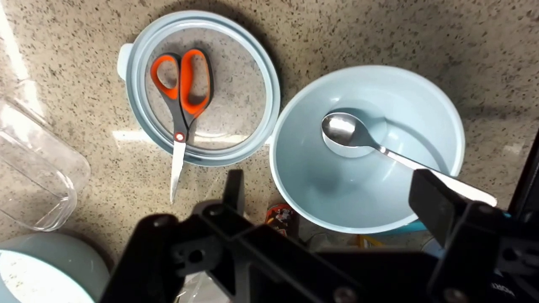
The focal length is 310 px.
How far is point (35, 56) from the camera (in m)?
0.387
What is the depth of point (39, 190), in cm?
48.4
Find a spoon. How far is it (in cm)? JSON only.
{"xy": [397, 157], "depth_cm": 32.6}
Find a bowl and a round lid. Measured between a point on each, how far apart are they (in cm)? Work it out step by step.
Bowl: at (304, 138), depth ≈ 35.6 cm
Round lid: at (271, 100), depth ≈ 36.2 cm
Gap across the image ≈ 5.9 cm
Depth gap = 36.2 - 35.6 = 0.6 cm
Straight-line distance = √(gap across the image² + depth gap²) = √(5.9² + 0.6²) = 5.9 cm
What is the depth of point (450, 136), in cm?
28.8
